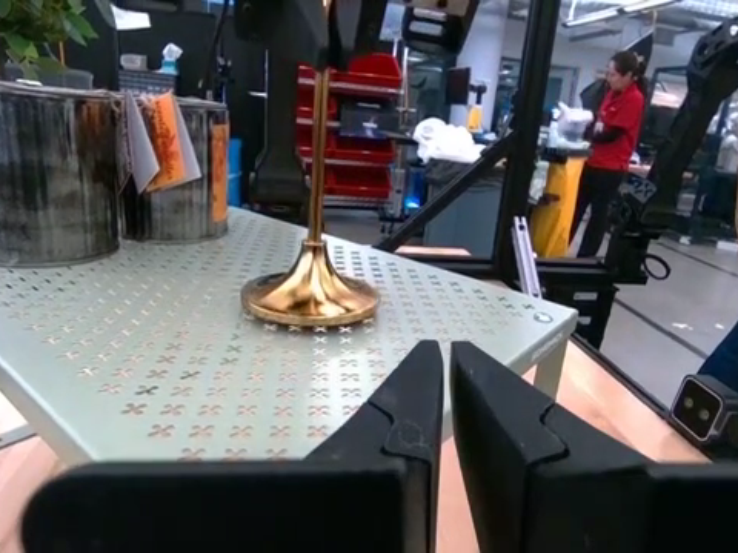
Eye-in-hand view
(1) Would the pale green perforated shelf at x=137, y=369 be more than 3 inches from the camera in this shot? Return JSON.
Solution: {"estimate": true}
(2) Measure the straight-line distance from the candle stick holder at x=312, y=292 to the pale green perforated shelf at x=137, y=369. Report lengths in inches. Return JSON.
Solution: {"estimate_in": 3.3}
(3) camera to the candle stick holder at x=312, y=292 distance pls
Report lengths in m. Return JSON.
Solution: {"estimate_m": 0.241}
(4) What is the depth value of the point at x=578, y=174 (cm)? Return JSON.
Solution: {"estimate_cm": 326.8}
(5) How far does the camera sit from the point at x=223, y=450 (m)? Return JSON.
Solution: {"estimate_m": 0.143}
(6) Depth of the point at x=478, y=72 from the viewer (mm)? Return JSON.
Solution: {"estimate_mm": 4558}
